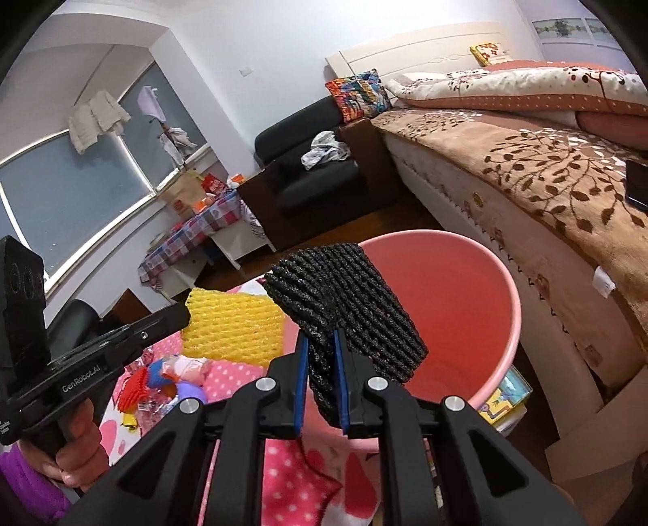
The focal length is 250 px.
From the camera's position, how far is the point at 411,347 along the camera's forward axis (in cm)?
12.4

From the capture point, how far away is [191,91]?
57.90 inches

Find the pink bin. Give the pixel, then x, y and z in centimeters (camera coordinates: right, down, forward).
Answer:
(486, 263), at (14.1, -1.0, 18.1)

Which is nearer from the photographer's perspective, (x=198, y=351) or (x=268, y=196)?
(x=198, y=351)

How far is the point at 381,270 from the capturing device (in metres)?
0.29

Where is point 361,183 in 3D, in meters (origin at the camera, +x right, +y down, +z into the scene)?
(0.224, -0.529, 1.362)

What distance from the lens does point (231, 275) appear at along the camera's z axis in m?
1.87

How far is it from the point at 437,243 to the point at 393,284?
0.255 feet

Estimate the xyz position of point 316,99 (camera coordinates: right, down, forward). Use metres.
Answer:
(-0.050, -1.415, 1.656)

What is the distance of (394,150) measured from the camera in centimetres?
111.6

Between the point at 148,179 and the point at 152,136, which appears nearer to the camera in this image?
the point at 152,136

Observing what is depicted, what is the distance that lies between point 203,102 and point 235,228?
120.4cm

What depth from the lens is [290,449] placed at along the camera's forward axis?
0.18m

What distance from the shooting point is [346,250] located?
15.3 cm

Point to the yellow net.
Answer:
(235, 324)

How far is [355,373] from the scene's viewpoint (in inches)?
3.46

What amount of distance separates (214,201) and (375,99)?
4.458 feet

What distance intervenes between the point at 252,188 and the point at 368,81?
1.14m

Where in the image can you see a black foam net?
[348,300]

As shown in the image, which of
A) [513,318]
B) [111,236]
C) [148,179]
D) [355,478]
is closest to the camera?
[513,318]
